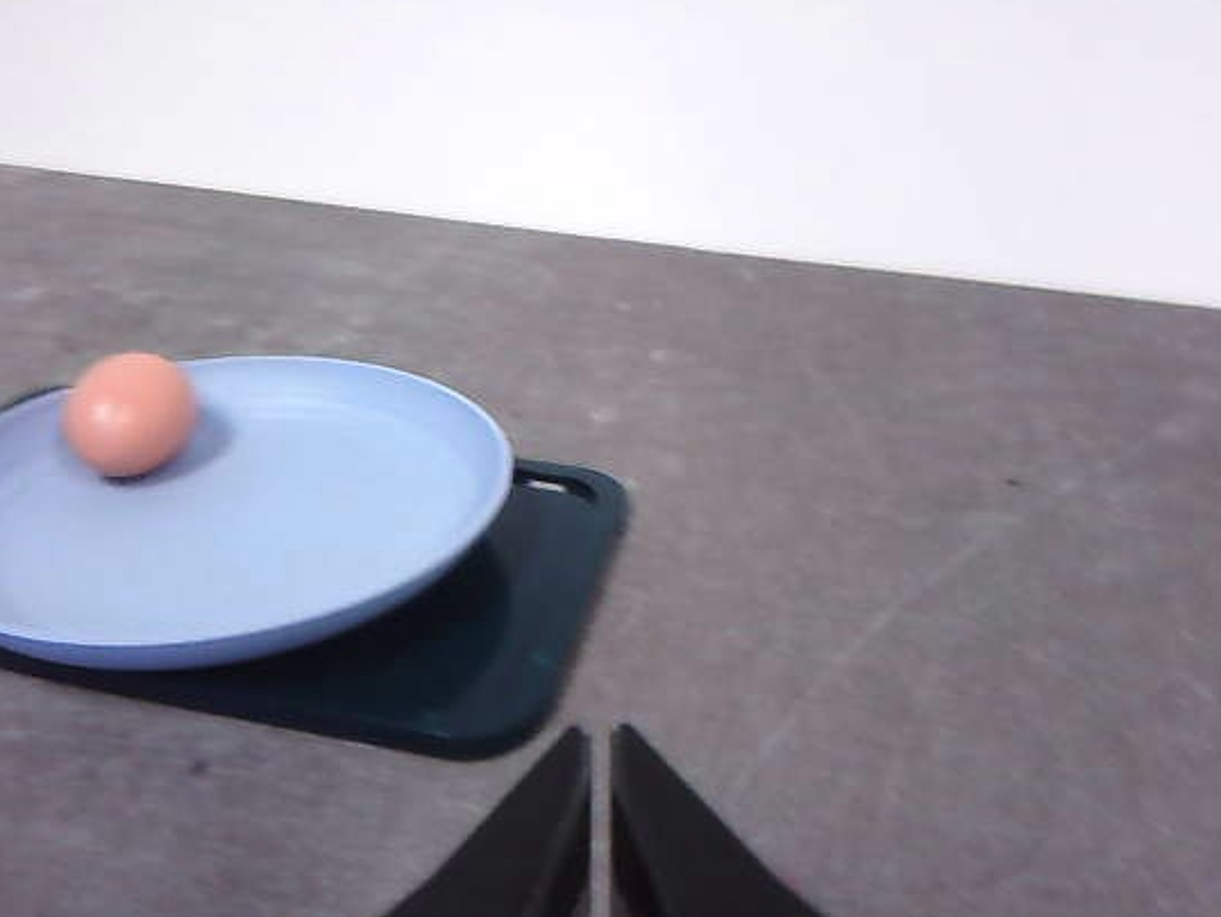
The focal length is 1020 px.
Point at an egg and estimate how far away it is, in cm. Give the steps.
Location: (130, 411)
Edges: (83, 460), (178, 366)
Apparent size = sqrt((178 - 83)^2 + (460 - 366)^2) = 134 px
True size: about 5.1 cm
Depth = focal length * true size / apparent size = 1020 * 5.1 / 134 = 38.8 cm
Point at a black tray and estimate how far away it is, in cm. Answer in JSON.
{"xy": [452, 677], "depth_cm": 31.5}
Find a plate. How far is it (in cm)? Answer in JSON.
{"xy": [332, 484], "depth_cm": 39.8}
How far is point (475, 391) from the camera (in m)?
0.503
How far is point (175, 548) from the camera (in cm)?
35.8
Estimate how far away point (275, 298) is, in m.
0.590
